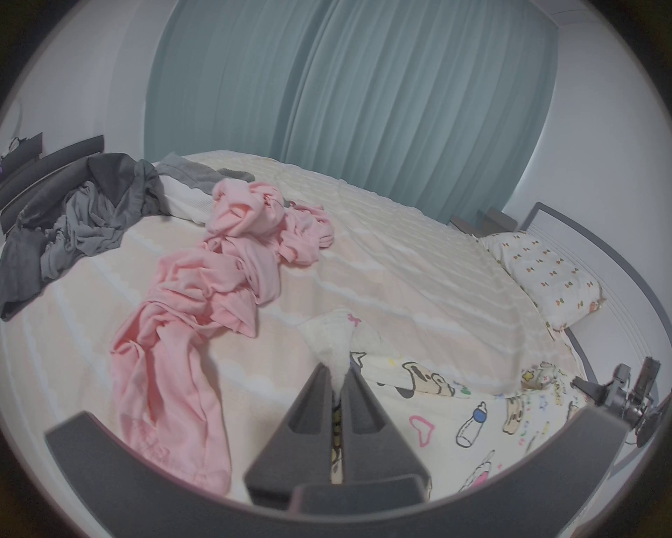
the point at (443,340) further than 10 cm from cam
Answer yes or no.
Yes.
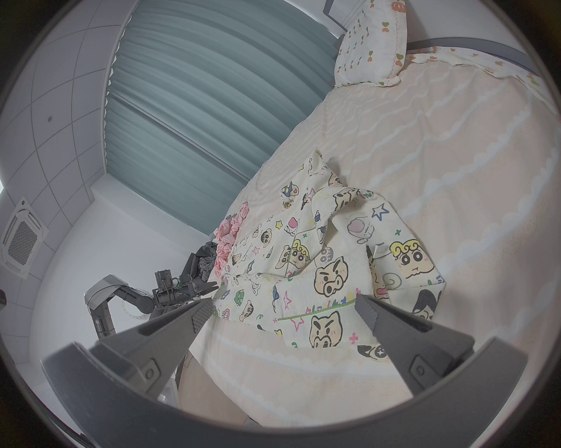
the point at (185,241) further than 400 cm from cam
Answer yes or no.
No.
